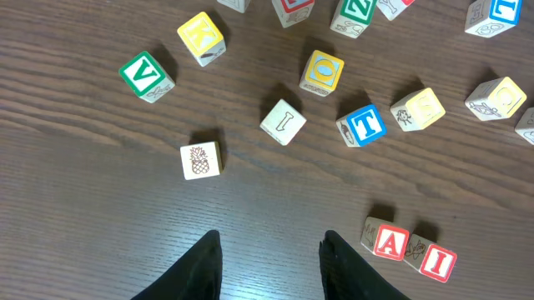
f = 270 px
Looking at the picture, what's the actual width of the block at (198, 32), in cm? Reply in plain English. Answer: The block at (198, 32) is approximately 3.1 cm in width.
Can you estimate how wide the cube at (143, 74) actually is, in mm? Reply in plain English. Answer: The real-world width of the cube at (143, 74) is close to 39 mm.
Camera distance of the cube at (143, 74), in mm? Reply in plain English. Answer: The estimated depth of the cube at (143, 74) from the camera is 232 mm.
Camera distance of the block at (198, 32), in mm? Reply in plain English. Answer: The block at (198, 32) is at a depth of 235 mm.
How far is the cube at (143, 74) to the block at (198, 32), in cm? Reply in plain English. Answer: The Euclidean distance from the cube at (143, 74) to the block at (198, 32) measures 6.0 cm.
